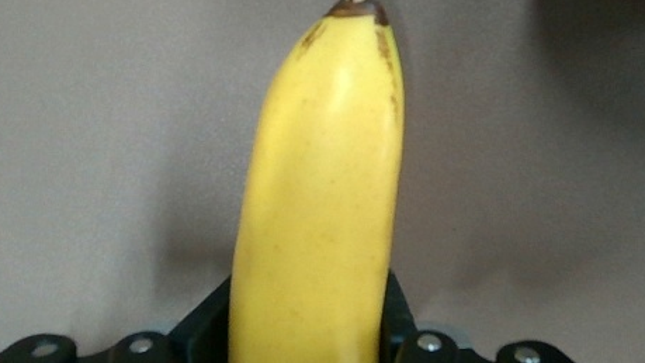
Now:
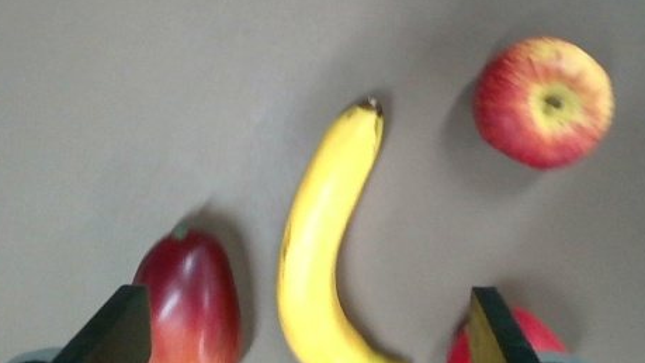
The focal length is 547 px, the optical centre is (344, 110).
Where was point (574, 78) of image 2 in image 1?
out of view
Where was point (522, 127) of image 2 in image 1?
out of view
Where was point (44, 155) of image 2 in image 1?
out of view
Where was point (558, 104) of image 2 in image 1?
out of view
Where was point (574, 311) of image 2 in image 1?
out of view
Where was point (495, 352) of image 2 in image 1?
on the gripper
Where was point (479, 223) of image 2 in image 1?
out of view
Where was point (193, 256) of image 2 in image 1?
out of view
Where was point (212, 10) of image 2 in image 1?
out of view
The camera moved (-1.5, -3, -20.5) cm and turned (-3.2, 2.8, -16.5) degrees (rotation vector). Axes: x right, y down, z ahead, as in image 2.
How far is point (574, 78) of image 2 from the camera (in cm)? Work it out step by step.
Same point in image 1: out of view, so can't triangulate
Depth by eye ≈ 28.6 cm
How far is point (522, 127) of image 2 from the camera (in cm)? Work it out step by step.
Same point in image 1: out of view, so can't triangulate
Depth by eye ≈ 29.1 cm
